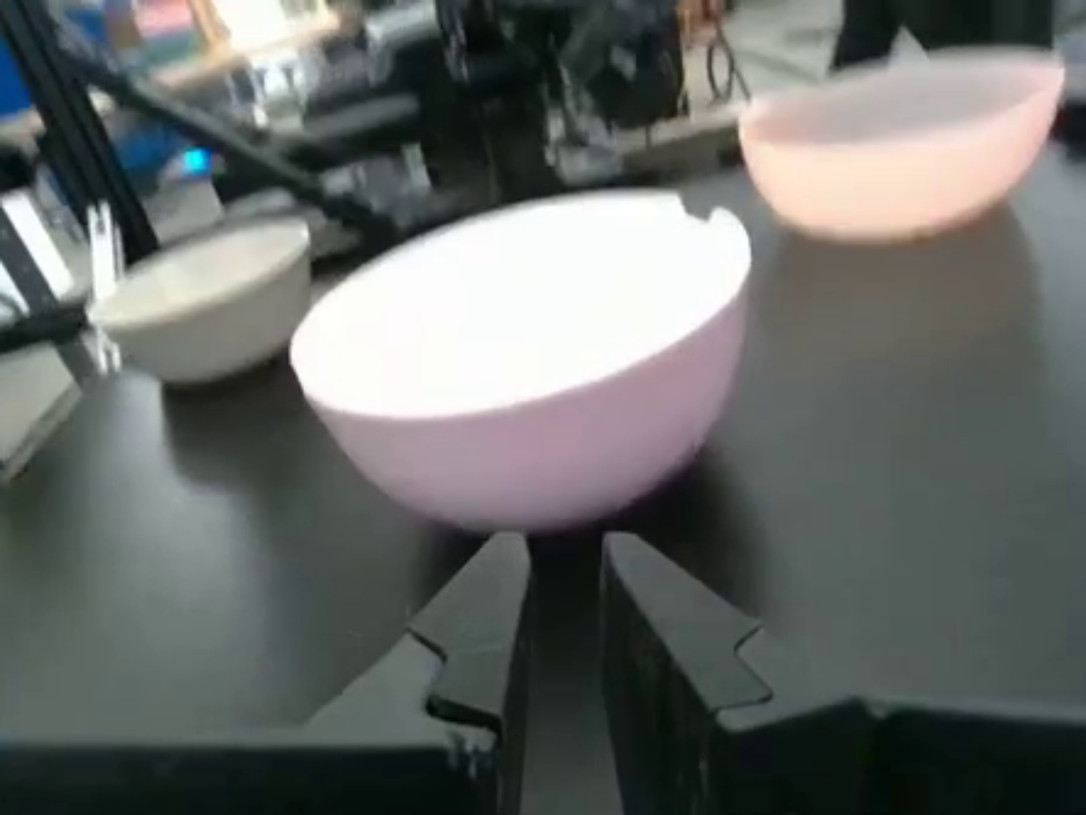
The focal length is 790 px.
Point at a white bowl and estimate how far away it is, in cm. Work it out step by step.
Pixel: (201, 312)
Edge pixels: (110, 338), (309, 278)
Apparent span = sqrt((309 - 110)^2 + (338 - 278)^2) = 208 px
Physical span ≈ 15.1 cm
Depth = focal length * physical span / apparent span = 790 * 15.1 / 208 = 57.4 cm
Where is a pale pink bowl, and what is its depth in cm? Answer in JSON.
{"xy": [517, 356], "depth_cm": 41.6}
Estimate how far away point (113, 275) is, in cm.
70.1
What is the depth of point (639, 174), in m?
0.747
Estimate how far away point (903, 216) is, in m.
0.493
